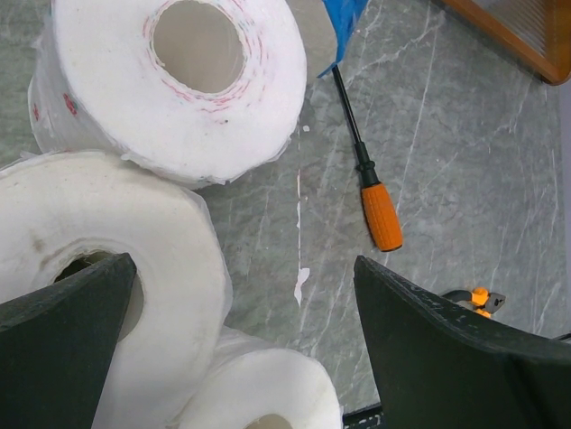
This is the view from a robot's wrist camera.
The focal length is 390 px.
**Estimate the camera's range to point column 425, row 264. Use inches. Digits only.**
17.4

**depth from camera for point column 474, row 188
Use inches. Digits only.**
20.3

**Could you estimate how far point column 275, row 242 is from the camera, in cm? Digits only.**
31.6

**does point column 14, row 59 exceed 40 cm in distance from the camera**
no

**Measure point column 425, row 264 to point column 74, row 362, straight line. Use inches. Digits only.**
15.9

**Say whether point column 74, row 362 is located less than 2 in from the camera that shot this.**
no

